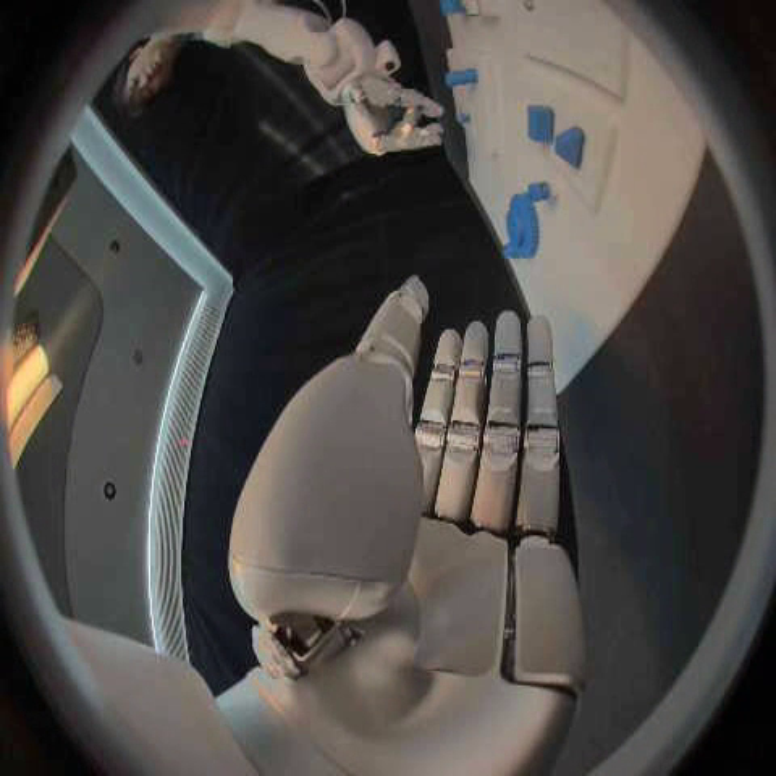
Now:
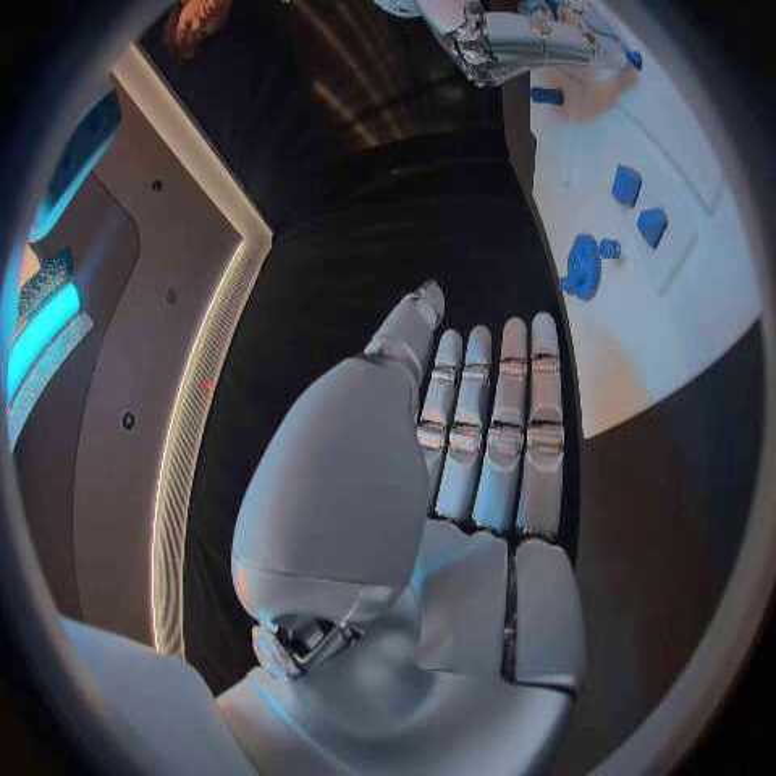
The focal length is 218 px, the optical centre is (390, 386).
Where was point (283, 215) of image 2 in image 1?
[241, 258]
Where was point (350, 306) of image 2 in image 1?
[313, 335]
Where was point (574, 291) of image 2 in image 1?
[519, 254]
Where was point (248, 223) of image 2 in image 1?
[207, 272]
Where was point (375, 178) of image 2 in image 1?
[326, 206]
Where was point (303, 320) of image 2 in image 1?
[270, 359]
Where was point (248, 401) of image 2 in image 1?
[225, 451]
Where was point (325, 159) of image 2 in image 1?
[276, 195]
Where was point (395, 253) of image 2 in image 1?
[351, 274]
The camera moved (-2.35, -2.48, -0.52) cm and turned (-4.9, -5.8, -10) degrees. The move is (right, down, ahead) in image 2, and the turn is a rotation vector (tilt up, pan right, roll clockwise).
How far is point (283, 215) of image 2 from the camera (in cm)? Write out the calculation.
In image 1: (241, 258)
Lens distortion: too large to triangulate
Depth by eye ≈ 150.6 cm
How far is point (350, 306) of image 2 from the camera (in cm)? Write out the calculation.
In image 1: (313, 335)
Lens distortion: too large to triangulate
Depth by eye ≈ 93.4 cm
